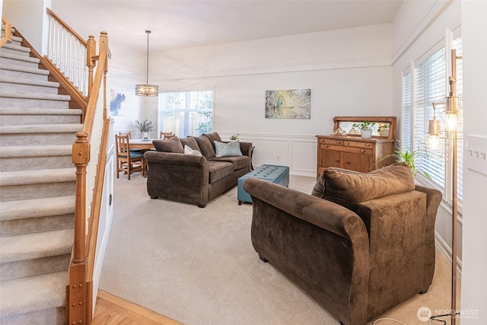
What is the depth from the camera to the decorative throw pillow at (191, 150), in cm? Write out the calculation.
Opposite edges: (183, 147), (202, 155)
Real size across the line of sight ≈ 32.9 cm
Size in pixels = √((202 - 183)² + (155 - 147)²) = 21 px
Focal length ≈ 260 px
Distance from the camera = focal length · real size / size in pixels = 260 · 32.9 / 21 = 407.3 cm
